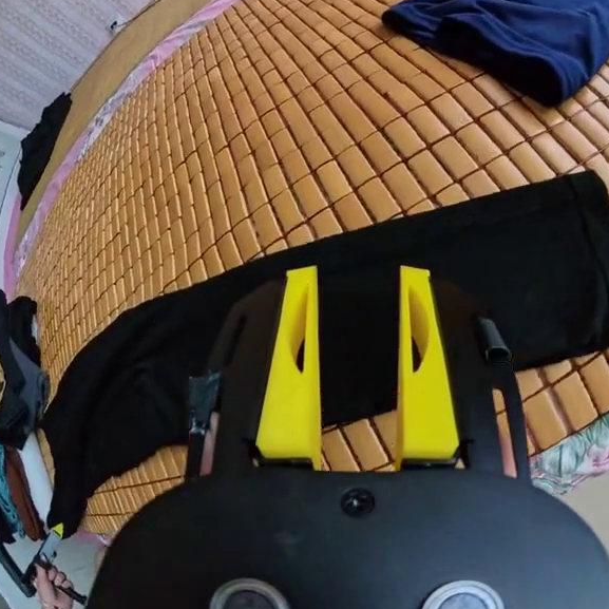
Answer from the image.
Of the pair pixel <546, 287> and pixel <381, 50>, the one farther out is pixel <381, 50>.
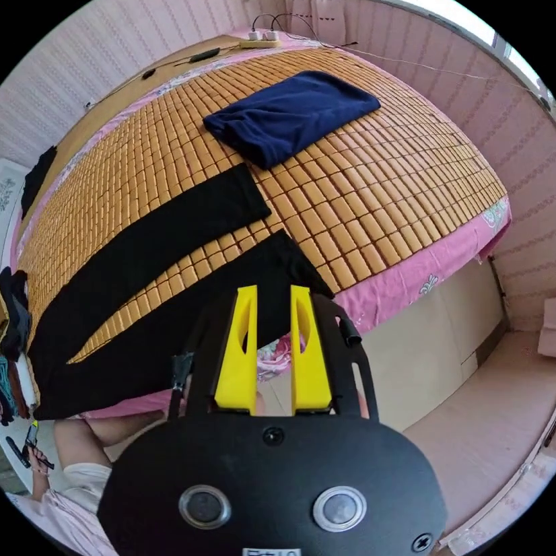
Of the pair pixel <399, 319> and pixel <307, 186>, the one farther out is pixel <399, 319>.
